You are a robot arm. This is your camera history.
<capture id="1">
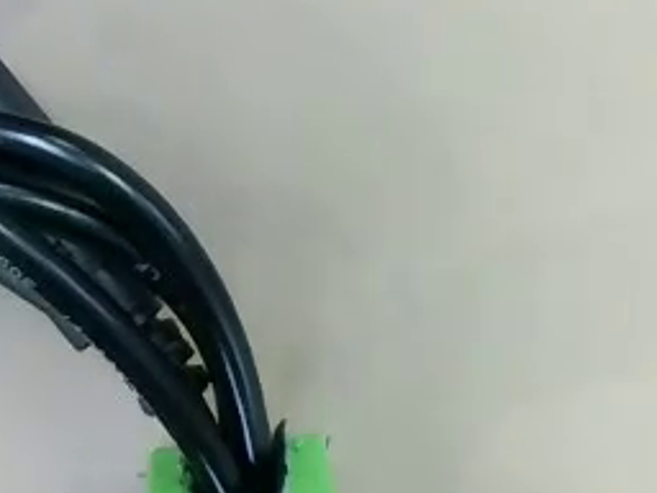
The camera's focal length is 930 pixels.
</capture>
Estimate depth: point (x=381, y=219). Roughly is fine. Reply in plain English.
Looks like 0.17 m.
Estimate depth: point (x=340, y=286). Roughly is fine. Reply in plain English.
Roughly 0.17 m from the viewpoint.
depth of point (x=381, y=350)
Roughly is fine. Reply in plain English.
Close to 0.18 m.
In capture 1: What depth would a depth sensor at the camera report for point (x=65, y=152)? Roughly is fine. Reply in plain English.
0.13 m.
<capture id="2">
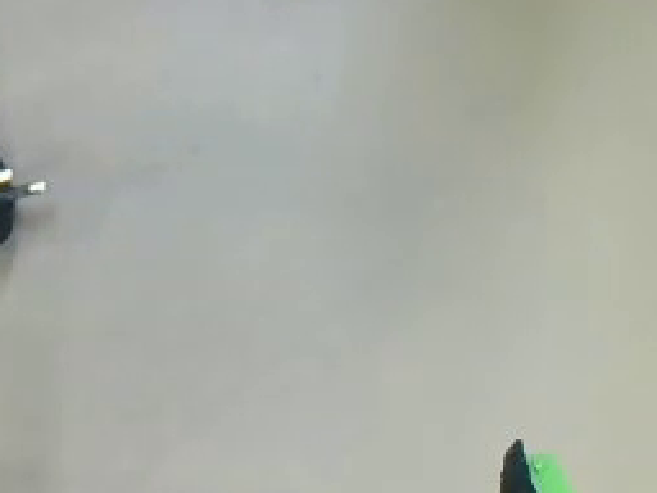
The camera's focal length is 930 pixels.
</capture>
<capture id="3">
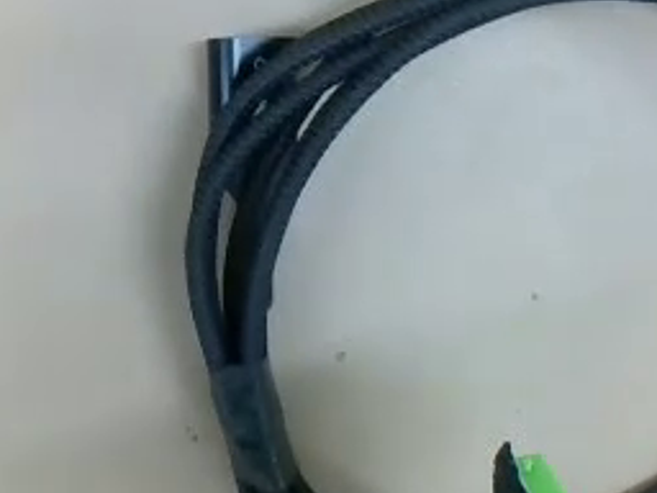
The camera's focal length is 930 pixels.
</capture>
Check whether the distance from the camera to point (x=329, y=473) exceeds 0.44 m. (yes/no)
No.
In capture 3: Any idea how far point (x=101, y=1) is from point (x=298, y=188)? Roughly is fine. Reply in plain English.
Estimated: 0.06 m.
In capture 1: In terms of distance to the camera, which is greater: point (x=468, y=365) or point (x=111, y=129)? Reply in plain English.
I think point (x=468, y=365).
